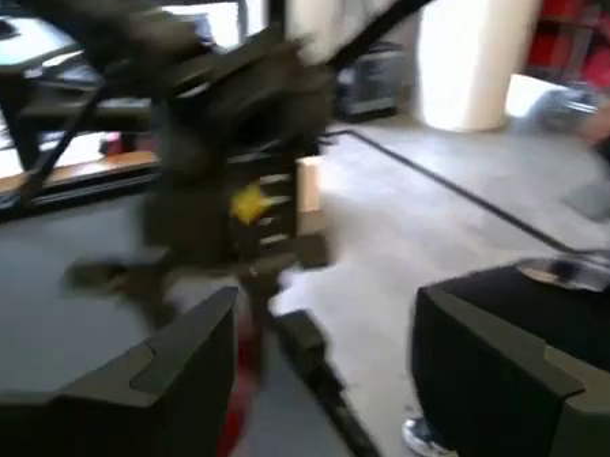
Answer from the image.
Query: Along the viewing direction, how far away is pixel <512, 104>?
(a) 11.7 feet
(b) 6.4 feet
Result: (a) 11.7 feet
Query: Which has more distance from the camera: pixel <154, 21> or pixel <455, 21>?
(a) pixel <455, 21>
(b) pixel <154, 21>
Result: (a) pixel <455, 21>
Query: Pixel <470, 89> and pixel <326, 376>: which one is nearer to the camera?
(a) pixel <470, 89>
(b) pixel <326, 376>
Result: (b) pixel <326, 376>
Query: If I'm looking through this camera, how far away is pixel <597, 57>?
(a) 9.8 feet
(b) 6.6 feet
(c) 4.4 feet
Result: (a) 9.8 feet
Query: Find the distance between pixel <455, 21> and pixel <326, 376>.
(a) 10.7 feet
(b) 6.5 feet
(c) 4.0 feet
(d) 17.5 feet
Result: (a) 10.7 feet
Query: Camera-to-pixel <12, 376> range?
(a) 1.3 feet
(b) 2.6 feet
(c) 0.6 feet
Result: (a) 1.3 feet
